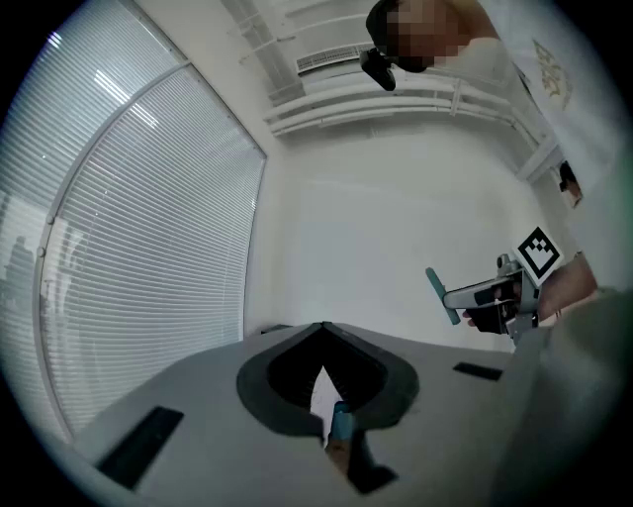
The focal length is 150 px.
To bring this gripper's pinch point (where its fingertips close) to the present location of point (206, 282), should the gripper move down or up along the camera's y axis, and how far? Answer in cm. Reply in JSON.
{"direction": "down", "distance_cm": 11.8}

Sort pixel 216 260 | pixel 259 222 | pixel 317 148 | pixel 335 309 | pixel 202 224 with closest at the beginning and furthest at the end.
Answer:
pixel 202 224 < pixel 216 260 < pixel 335 309 < pixel 259 222 < pixel 317 148

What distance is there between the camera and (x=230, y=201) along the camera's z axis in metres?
0.905

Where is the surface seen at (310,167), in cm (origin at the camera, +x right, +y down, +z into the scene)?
(-8.0, -88.6, 144.3)

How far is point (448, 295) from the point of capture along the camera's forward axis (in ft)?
0.608

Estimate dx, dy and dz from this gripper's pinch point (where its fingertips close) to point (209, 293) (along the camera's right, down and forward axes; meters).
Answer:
(-0.627, 0.183, 0.617)

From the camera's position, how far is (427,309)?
0.846 m

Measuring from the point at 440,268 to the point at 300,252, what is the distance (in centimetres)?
108.2

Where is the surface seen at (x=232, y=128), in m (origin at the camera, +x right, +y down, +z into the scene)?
(-0.641, -0.940, 0.846)

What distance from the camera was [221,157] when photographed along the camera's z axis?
792 mm

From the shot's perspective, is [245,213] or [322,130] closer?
[245,213]

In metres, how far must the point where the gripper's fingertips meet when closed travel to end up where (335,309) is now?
1.002

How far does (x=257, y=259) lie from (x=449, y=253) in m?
1.442

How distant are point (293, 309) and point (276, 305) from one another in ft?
0.519

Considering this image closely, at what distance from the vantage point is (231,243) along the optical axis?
916 mm

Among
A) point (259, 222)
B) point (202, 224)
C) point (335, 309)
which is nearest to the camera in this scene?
point (202, 224)

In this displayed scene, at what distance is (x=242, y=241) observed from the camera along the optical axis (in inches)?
39.70

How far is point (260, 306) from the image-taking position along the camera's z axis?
1.083m

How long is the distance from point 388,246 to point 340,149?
114.7cm

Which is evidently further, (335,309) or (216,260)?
(335,309)

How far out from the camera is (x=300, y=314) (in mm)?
1103

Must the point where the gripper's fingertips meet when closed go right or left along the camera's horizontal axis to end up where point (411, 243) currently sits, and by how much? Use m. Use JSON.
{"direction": "right", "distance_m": 0.681}

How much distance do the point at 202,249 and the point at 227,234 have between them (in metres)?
0.212

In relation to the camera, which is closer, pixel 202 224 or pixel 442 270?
pixel 202 224

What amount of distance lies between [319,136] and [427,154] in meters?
1.221

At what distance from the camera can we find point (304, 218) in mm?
1305

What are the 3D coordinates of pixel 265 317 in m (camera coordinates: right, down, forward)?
(-0.423, 0.530, 1.121)
